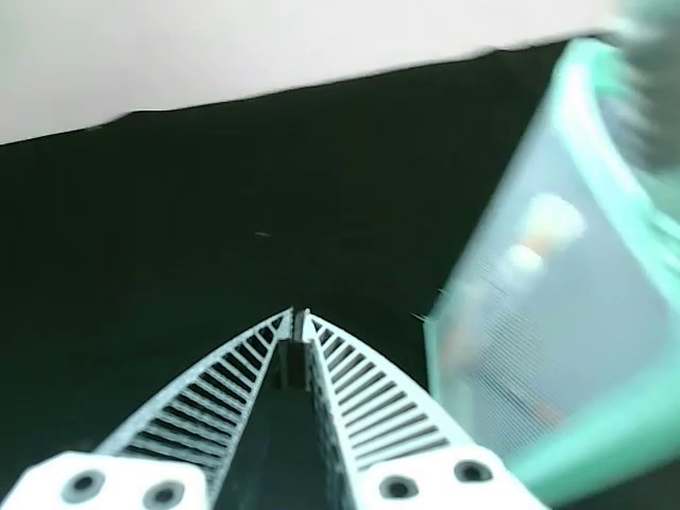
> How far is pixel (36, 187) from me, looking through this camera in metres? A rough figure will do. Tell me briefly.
I'd estimate 0.41 meters.
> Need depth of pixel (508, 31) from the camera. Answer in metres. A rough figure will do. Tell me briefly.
0.53 meters, roughly.
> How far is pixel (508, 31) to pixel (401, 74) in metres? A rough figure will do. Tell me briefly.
That's roughly 0.15 meters.
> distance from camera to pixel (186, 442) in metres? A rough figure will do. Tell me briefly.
That's 0.09 meters.
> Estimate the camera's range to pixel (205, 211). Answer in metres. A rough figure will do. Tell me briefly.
Roughly 0.39 meters.
